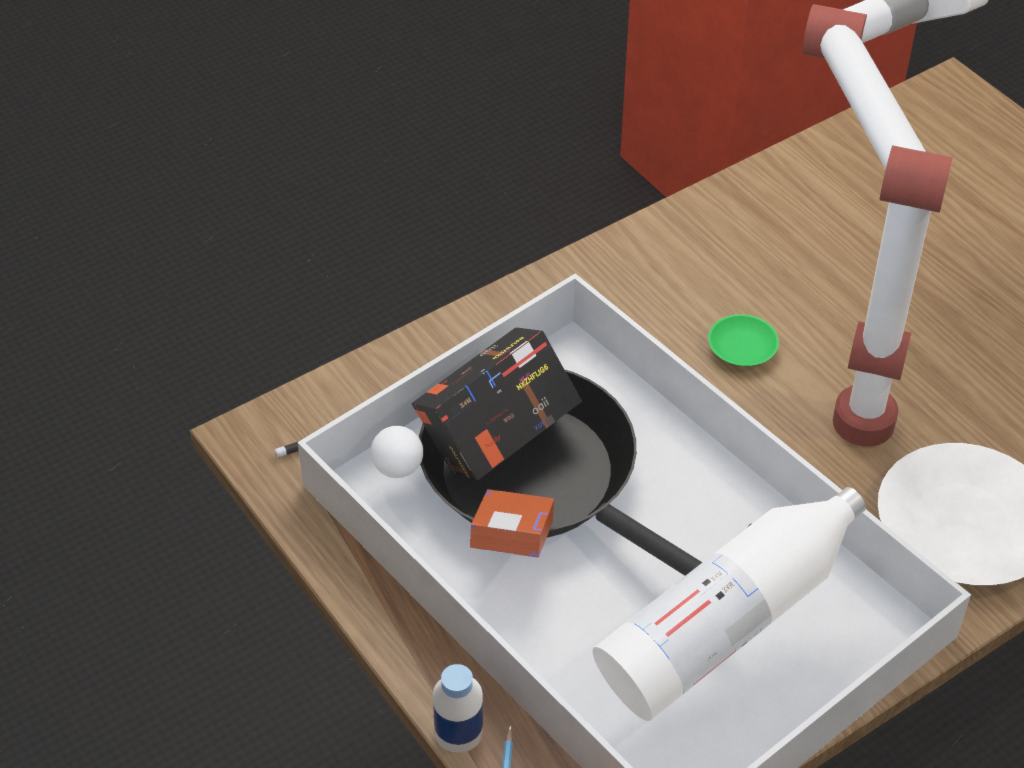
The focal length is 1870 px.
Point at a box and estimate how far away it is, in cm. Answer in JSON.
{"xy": [512, 523], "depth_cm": 192.1}
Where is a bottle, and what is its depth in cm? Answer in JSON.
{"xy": [458, 710], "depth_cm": 179.5}
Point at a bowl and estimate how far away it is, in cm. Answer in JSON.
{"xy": [743, 340], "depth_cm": 221.6}
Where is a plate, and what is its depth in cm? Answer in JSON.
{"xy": [959, 510], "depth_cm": 204.6}
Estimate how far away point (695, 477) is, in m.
2.077
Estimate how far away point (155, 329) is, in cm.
310.0
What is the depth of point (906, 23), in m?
2.048
